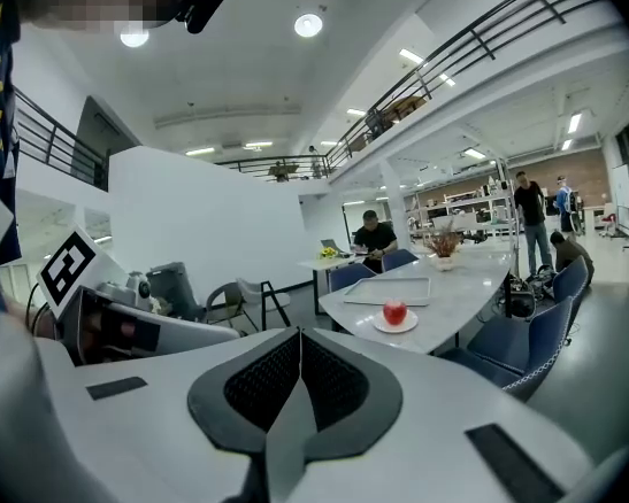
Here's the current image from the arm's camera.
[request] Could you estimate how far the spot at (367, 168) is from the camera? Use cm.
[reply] 386 centimetres
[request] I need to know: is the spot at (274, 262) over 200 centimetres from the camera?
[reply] Yep
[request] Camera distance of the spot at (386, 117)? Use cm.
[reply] 322 centimetres
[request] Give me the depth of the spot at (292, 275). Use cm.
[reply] 364 centimetres
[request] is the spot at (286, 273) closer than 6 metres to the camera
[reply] Yep
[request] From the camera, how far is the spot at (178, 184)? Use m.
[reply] 2.52 metres
